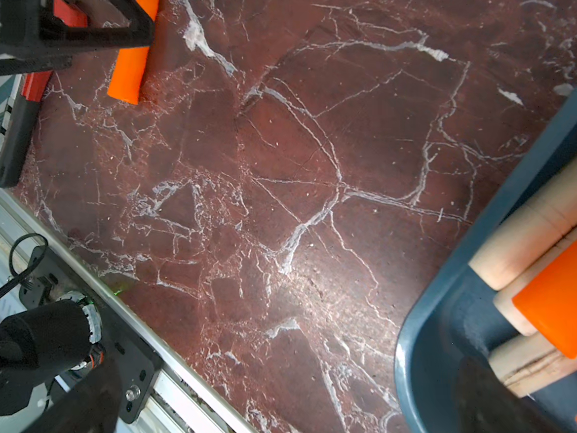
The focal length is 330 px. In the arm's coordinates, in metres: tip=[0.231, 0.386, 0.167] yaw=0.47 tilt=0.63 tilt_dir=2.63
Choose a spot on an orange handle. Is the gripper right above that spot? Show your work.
Orange handle: pixel (131, 72)
Where the gripper would land: (368, 272)
Offset right in the image ≈ -0.207 m
Offset up in the image ≈ 0.156 m
Image right, in the arm's axes = (cos(yaw), sin(yaw)) = (cos(0.47), sin(0.47)) = (0.892, 0.453)
Image up, in the arm's axes = (-sin(yaw), cos(yaw)) = (-0.453, 0.892)
Move = offset right × image right + offset up × image up = -0.207 × (0.892, 0.453) + 0.156 × (-0.453, 0.892) = (-0.255, 0.045) m
Goal = tip + move = (0.231, 0.386) + (-0.255, 0.045) = (-0.024, 0.431) m
Distance to move = √((-0.255)² + 0.045²) = 0.259 m
Lined up (within 0.02 m)? 0.259 ≥ 0.02, so no
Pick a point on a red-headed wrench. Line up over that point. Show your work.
Red-headed wrench: pixel (34, 84)
Where the gripper would land: (368, 272)
Offset right in the image ≈ -0.355 m
Offset up in the image ≈ 0.165 m
Image right, in the arm's axes = (cos(yaw), sin(yaw)) = (cos(0.47), sin(0.47)) = (0.892, 0.453)
Image up, in the arm's axes = (-sin(yaw), cos(yaw)) = (-0.453, 0.892)
Move = offset right × image right + offset up × image up = -0.355 × (0.892, 0.453) + 0.165 × (-0.453, 0.892) = (-0.391, -0.014) m
Goal = tip + move = (0.231, 0.386) + (-0.391, -0.014) = (-0.160, 0.372) m
Distance to move = √((-0.391)² + (-0.014)²) = 0.391 m
Lined up to begin with (within 0.02 m)? 0.391 ≥ 0.02, so no
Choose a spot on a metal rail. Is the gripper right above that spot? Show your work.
Metal rail: pixel (177, 386)
Where the gripper would land: (368, 272)
Offset right in the image ≈ -0.175 m
Offset up in the image ≈ -0.112 m
Image right, in the arm's axes = (cos(yaw), sin(yaw)) = (cos(0.47), sin(0.47)) = (0.892, 0.453)
Image up, in the arm's axes = (-sin(yaw), cos(yaw)) = (-0.453, 0.892)
Move = offset right × image right + offset up × image up = -0.175 × (0.892, 0.453) + (-0.112) × (-0.453, 0.892) = (-0.105, -0.179) m
Goal = tip + move = (0.231, 0.386) + (-0.105, -0.179) = (0.126, 0.207) m
Distance to move = √((-0.105)² + (-0.179)²) = 0.208 m
Lined up (within 0.02 m)? 0.208 ≥ 0.02, so no
